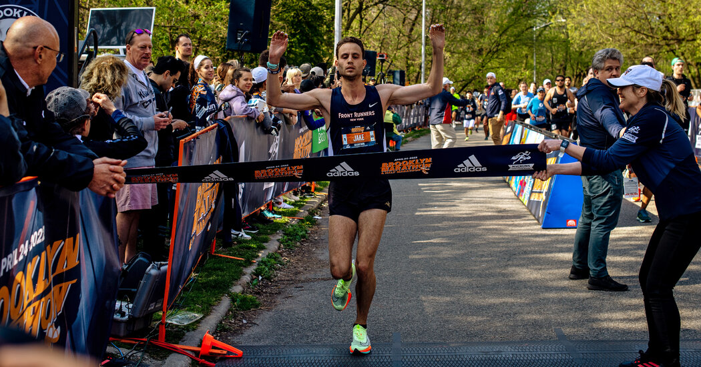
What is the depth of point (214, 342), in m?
4.523
